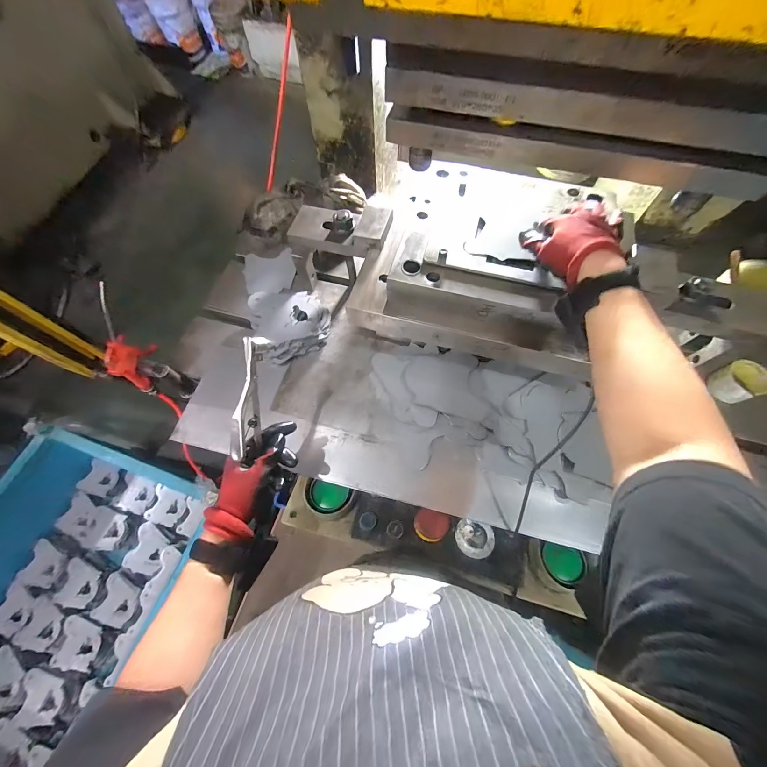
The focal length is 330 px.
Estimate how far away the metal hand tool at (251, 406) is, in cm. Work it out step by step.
Opposite edges: (251, 336), (240, 460)
Real size parallel to the image plane ≈ 16.3 cm
Size in the image = √((251 − 240)² + (460 − 336)²) = 124 px
Depth = focal length × real size ÷ size in the image = 330 × 16.3 ÷ 124 = 43.4 cm
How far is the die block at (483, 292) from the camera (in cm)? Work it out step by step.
Opposite edges: (347, 310), (587, 362)
Real size parallel to the image plane ≈ 40.6 cm
Size in the image = √((587 − 347)² + (362 − 310)²) = 246 px
Depth = focal length × real size ÷ size in the image = 330 × 40.6 ÷ 246 = 54.5 cm
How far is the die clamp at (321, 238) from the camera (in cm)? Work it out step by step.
Opposite edges: (291, 224), (388, 233)
Real size parallel to the image plane ≈ 17.6 cm
Size in the image = √((388 − 291)² + (233 − 224)²) = 97 px
Depth = focal length × real size ÷ size in the image = 330 × 17.6 ÷ 97 = 59.9 cm
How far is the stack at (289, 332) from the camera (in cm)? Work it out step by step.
Opposite edges: (251, 325), (330, 325)
Real size parallel to the image plane ≈ 15.8 cm
Size in the image = 330 − 251 = 79 px
Depth = focal length × real size ÷ size in the image = 330 × 15.8 ÷ 79 = 66.0 cm
